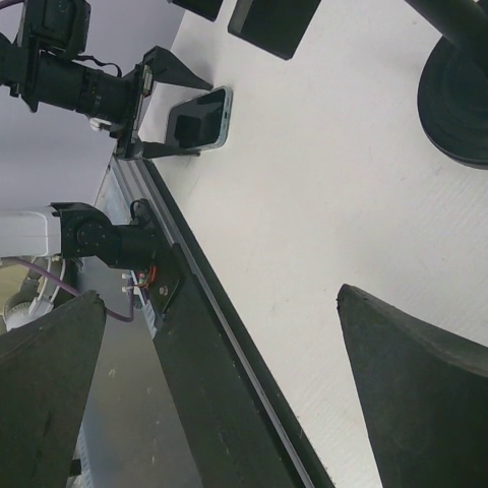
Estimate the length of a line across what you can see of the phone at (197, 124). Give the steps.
Actual size ≈ 7.2 cm
Endpoints: (195, 149), (201, 96)
Apparent size = √((201 - 195)² + (149 - 96)²) = 53 px
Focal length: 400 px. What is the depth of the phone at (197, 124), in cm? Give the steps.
Depth = focal length × actual size / apparent size = 400 × 7.2 / 53 = 54.3 cm
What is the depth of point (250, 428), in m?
0.386
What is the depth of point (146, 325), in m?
0.595
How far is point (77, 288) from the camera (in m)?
0.898
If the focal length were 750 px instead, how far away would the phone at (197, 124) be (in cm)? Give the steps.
Depth = focal length × actual size / apparent size = 750 × 7.2 / 53 = 101.9 cm
